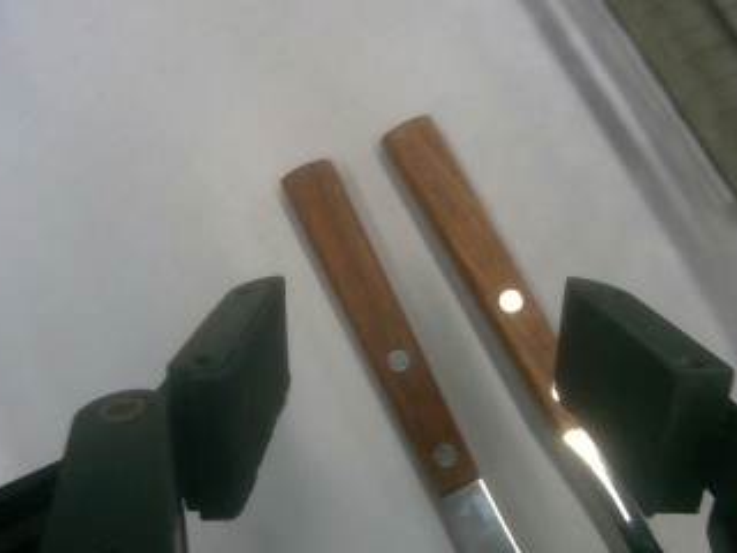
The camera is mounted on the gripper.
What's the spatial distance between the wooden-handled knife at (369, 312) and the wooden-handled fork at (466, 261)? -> ~3.0cm
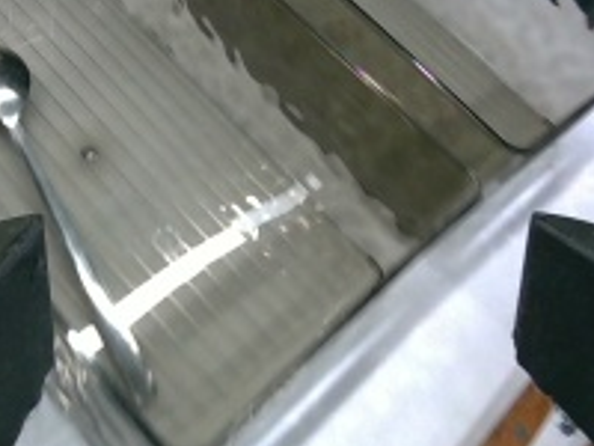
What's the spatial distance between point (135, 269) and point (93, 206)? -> ~3.4cm
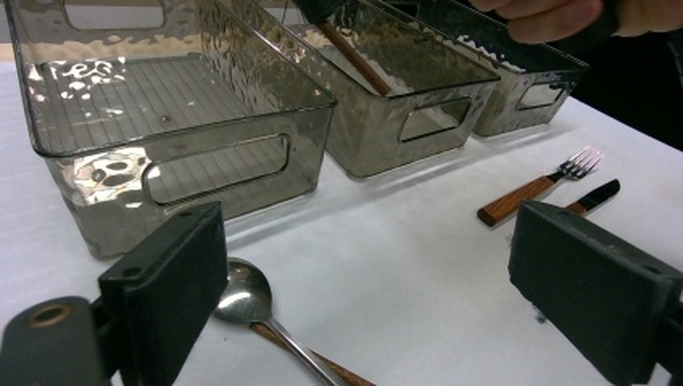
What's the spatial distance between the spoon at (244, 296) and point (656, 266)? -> ~17.6cm
